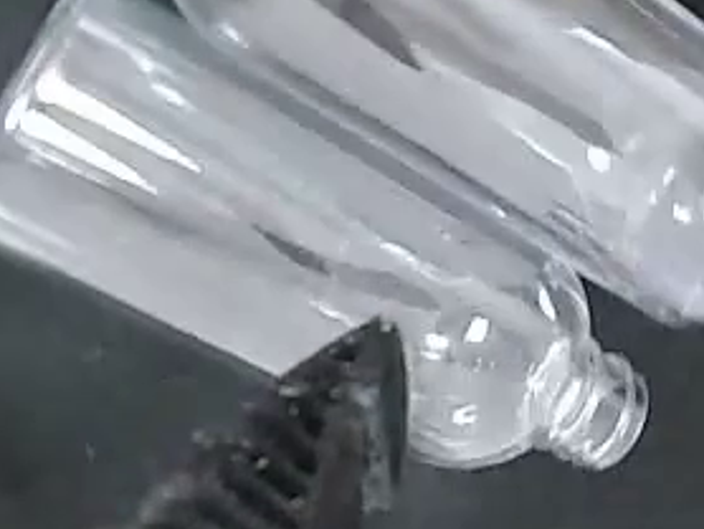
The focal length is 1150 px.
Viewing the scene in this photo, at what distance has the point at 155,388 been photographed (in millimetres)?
217

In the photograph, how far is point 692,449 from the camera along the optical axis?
8.96 inches

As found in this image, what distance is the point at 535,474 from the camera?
23.0 centimetres

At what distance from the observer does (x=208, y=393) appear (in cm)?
21.8

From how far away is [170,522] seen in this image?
0.10 meters

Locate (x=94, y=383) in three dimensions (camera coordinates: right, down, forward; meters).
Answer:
(-0.045, 0.021, 0.216)

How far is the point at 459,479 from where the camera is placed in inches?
9.04

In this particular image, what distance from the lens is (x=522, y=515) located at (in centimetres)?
23.4

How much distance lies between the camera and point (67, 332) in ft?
0.69

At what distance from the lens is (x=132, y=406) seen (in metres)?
0.22
